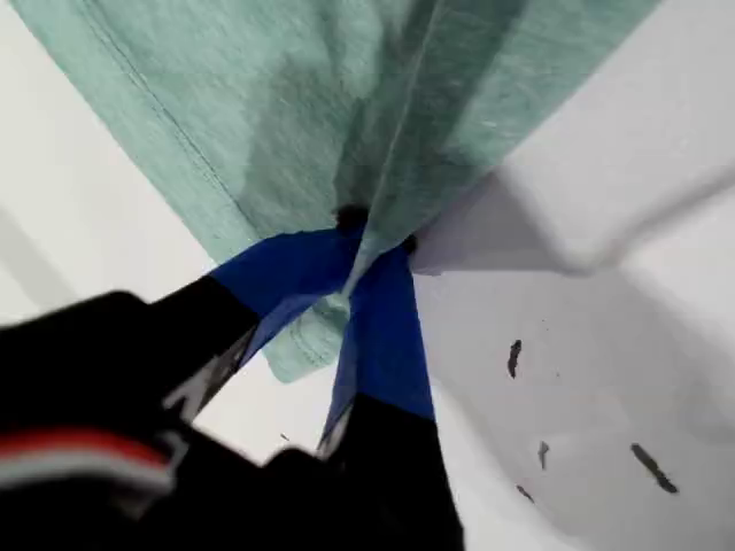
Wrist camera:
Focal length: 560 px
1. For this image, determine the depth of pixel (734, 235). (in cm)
10.7
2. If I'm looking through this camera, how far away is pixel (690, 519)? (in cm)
15.5
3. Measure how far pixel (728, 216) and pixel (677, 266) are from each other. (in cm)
1.4
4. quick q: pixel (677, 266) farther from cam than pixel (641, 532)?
No
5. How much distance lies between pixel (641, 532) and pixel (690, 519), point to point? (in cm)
1.6
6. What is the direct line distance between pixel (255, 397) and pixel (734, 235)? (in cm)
16.3
